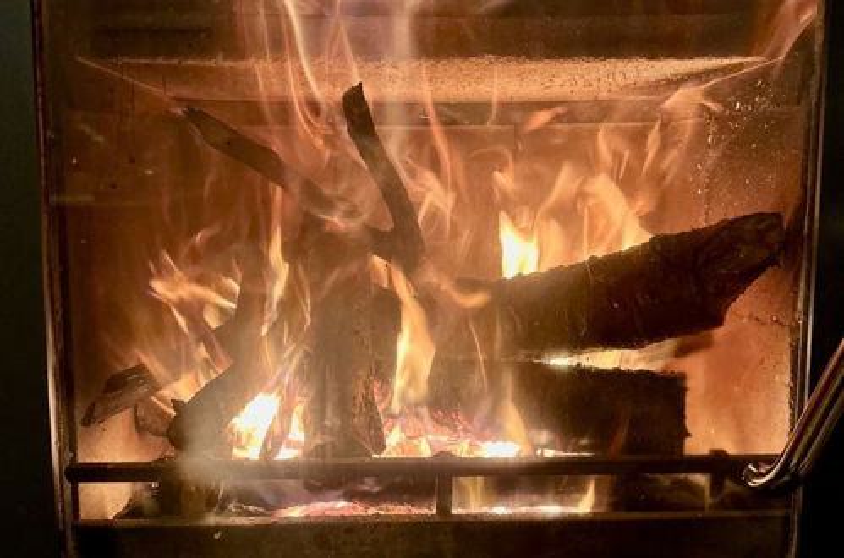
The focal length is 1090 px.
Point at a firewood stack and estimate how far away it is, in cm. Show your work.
Pixel: (464, 333)
Opposite edges: (104, 389), (778, 257)
Span in pixels = √((778 − 104)² + (389 − 257)²) = 687 px
Real span ≈ 40.3 cm
Distance from the camera = focal length × real span ÷ span in pixels = 1090 × 40.3 ÷ 687 = 63.9 cm
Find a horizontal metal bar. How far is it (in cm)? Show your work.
Pixel: (405, 465)
Opposite edges: (65, 470), (770, 455)
Span in pixels = √((770 − 65)² + (470 − 455)²) = 705 px
Real span ≈ 37.0 cm
Distance from the camera = focal length × real span ÷ span in pixels = 1090 × 37.0 ÷ 705 = 57.2 cm
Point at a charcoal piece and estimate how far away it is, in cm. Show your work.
Pixel: (384, 181)
Opposite edges: (350, 88), (416, 266)
Span in pixels = √((416 − 350)² + (266 − 88)²) = 190 px
Real span ≈ 11.0 cm
Distance from the camera = focal length × real span ÷ span in pixels = 1090 × 11.0 ÷ 190 = 63.1 cm
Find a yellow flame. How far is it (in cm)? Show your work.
Pixel: (411, 347)
Opposite edges: (396, 268), (411, 404)
Span in pixels = √((411 − 396)² + (404 − 268)²) = 137 px
Real span ≈ 8.3 cm
Distance from the camera = focal length × real span ÷ span in pixels = 1090 × 8.3 ÷ 137 = 66.0 cm
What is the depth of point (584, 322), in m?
0.637
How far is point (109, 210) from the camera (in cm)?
65.3
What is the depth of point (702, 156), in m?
0.696
